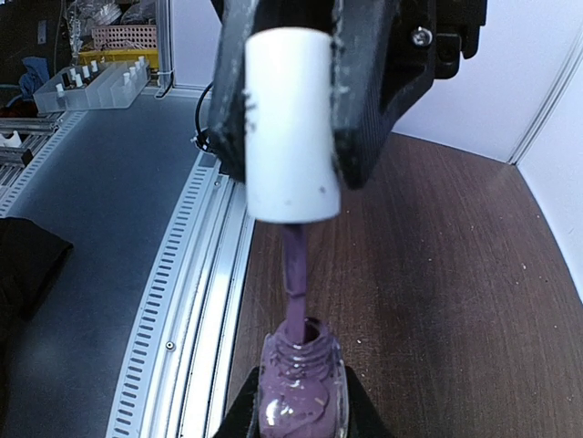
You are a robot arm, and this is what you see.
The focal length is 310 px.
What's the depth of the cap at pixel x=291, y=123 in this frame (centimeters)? Depth: 4.5 cm.
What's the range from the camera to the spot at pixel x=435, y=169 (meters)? Looks like 0.647 m.
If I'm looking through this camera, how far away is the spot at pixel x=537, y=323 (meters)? 0.414 m, roughly.
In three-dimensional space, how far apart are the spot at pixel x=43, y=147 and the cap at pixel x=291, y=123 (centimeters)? They're about 73.2 cm apart.
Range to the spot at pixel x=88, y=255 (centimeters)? 37.8 cm or so.
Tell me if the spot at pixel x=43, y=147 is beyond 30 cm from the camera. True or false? true
